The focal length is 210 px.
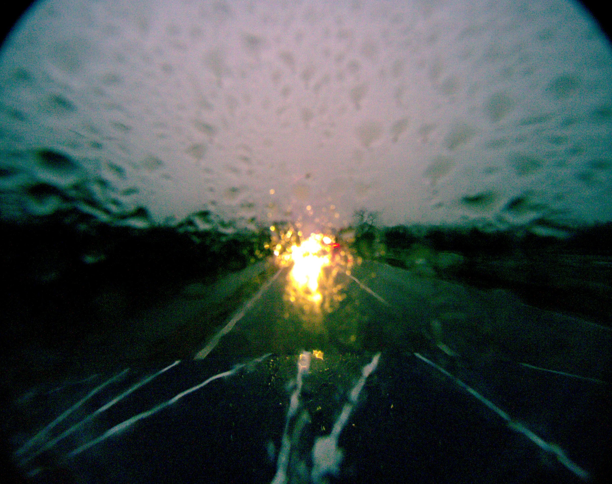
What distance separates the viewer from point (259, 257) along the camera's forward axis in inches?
1045

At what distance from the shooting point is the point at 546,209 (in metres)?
34.3

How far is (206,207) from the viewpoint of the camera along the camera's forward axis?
7740 cm

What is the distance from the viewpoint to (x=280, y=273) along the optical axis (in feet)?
39.6

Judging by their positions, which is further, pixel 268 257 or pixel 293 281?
pixel 268 257

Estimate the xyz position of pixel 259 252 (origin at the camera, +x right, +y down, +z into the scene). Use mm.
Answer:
(-5988, 1082, 26878)

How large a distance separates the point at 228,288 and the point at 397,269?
1033cm

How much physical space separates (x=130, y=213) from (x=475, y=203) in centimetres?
7450

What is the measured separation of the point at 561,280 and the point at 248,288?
1907 cm

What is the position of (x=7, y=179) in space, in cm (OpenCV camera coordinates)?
(-2766, -594, 1982)

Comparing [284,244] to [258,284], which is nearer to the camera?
[258,284]

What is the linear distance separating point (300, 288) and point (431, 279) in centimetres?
644

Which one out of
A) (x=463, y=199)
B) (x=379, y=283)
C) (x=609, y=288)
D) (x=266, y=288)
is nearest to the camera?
(x=463, y=199)

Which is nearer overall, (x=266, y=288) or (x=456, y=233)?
(x=266, y=288)

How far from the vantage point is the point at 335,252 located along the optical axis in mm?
30749

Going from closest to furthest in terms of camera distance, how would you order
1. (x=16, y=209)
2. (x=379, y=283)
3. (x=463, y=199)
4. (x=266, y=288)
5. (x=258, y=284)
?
(x=463, y=199) → (x=266, y=288) → (x=379, y=283) → (x=258, y=284) → (x=16, y=209)

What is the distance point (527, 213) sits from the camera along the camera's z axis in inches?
1448

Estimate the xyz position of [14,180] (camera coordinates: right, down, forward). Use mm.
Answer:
(-26766, -5805, 19658)

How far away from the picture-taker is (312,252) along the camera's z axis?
2553cm

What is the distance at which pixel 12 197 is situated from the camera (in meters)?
21.1

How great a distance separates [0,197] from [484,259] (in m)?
40.2

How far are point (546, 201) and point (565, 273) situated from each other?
28.5 m

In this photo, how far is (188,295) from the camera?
8044 millimetres
